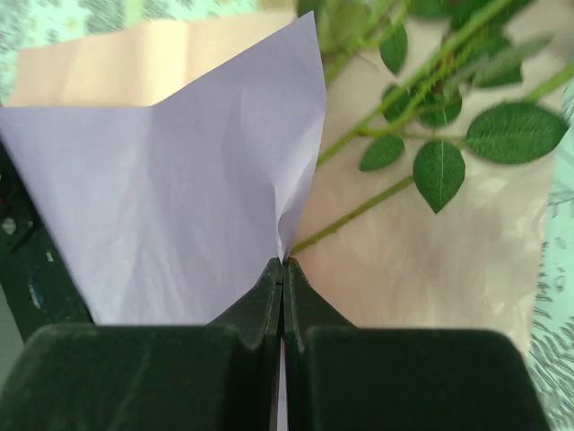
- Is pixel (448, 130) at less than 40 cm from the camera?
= yes
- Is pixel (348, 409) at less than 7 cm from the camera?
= yes
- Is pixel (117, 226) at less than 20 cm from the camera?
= no
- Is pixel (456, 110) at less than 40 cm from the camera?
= yes
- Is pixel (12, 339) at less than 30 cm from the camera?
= no
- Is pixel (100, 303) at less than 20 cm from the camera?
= no
